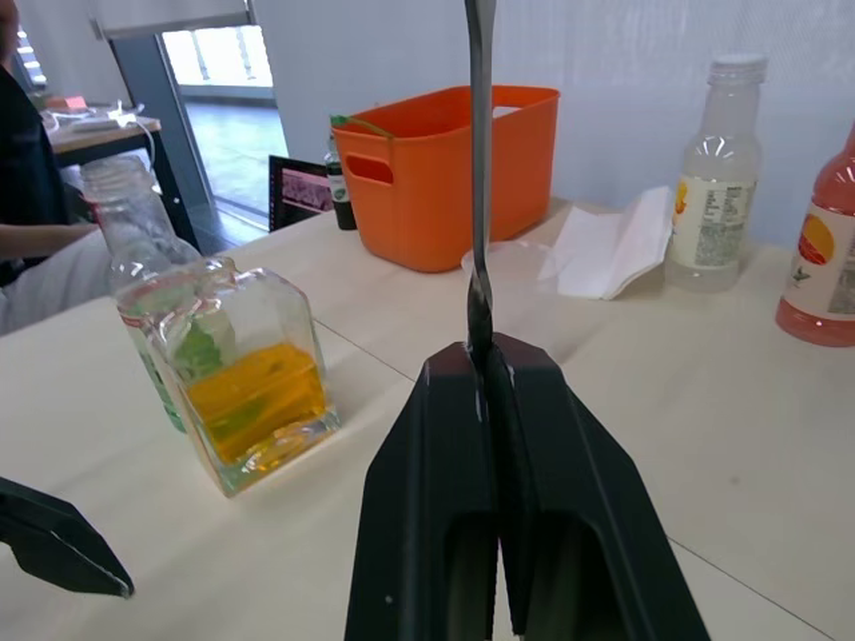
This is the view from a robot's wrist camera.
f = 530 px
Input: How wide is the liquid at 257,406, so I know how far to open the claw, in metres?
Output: 0.077 m
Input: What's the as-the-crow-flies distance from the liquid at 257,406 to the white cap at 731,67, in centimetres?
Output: 42.6 cm
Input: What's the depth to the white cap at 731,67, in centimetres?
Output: 39.7 cm
